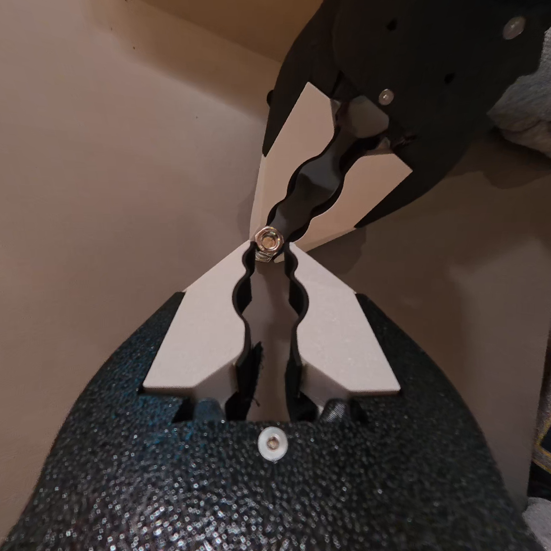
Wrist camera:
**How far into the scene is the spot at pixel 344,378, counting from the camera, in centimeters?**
6.7 cm

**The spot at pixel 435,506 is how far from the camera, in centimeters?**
4.4 cm

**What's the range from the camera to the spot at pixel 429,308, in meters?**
0.195 m

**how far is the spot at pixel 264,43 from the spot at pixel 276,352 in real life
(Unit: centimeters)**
24.5 cm

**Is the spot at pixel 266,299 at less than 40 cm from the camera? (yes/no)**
Yes

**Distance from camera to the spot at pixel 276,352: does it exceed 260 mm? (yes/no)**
No

